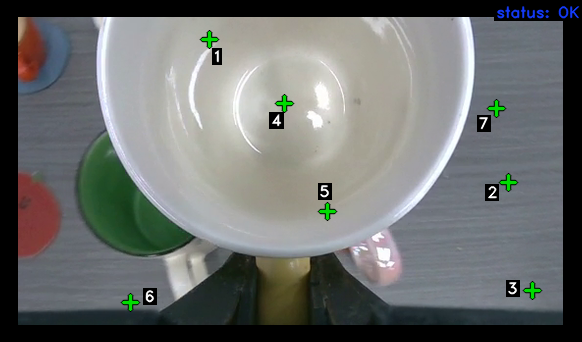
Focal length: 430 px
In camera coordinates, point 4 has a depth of 0.134 m.
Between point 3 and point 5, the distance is 0.365 m.
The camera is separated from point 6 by 0.383 m.
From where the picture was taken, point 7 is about 0.424 m away.
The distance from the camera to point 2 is 0.408 m.
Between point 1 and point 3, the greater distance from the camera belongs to point 3.
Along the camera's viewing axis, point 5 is 0.108 m out.
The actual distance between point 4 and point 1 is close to 0.030 m.
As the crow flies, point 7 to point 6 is 0.400 m.
